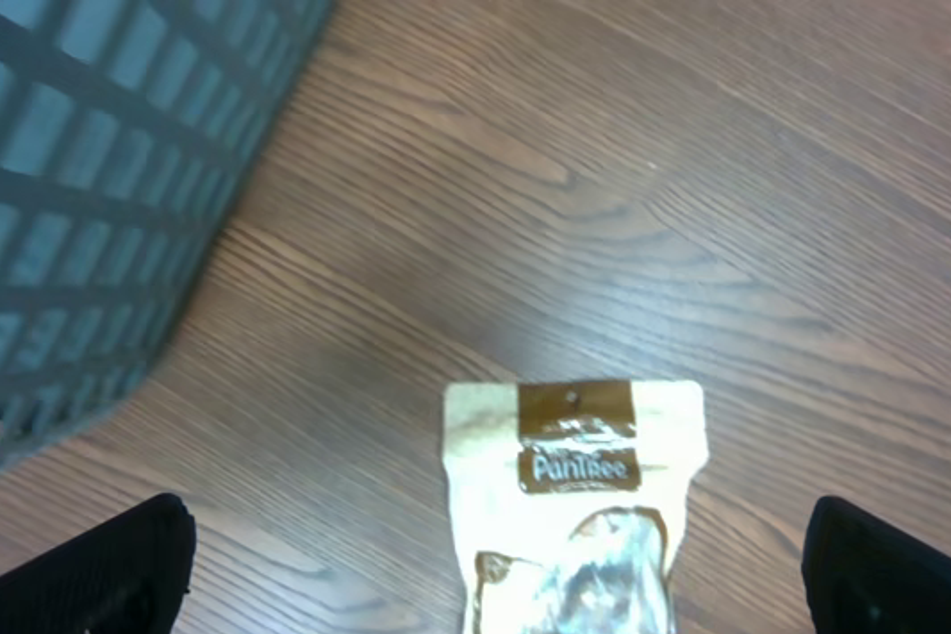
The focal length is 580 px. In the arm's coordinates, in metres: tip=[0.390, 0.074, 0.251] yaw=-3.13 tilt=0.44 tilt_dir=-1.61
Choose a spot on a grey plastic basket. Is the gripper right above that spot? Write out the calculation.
Grey plastic basket: at (102, 100)
Spot straight below the gripper: (478, 371)
Error right in the picture ≈ -0.122 m
Error up in the picture ≈ 0.102 m
Picture right, in the arm's axes = (cos(yaw), sin(yaw)) = (cos(-3.13), sin(-3.13)) = (-1.000, -0.012)
Picture up, in the arm's axes = (-sin(yaw), cos(yaw)) = (0.012, -1.000)
Move = error right × picture right + error up × picture up = -0.122 × (-1.000, -0.012) + 0.102 × (0.012, -1.000) = (0.123, -0.101) m
Goal = tip + move = (0.390, 0.074) + (0.123, -0.101) = (0.513, -0.027) m
Distance to move = √(0.123² + (-0.101)²) = 0.159 m
Lined up (within 0.02 m)? 0.159 ≥ 0.02, so no
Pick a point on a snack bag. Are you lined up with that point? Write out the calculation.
Snack bag: at (573, 456)
Spot straight below the gripper: (478, 371)
Error right in the picture ≈ 0.057 m
Error up in the picture ≈ -0.049 m
Picture right, in the arm's axes = (cos(yaw), sin(yaw)) = (cos(-3.13), sin(-3.13)) = (-1.000, -0.012)
Picture up, in the arm's axes = (-sin(yaw), cos(yaw)) = (0.012, -1.000)
Move = error right × picture right + error up × picture up = 0.057 × (-1.000, -0.012) + (-0.049) × (0.012, -1.000) = (-0.058, 0.048) m
Goal = tip + move = (0.390, 0.074) + (-0.058, 0.048) = (0.332, 0.122) m
Distance to move = √((-0.058)² + 0.048²) = 0.075 m
Lined up (within 0.02 m)? 0.075 ≥ 0.02, so no
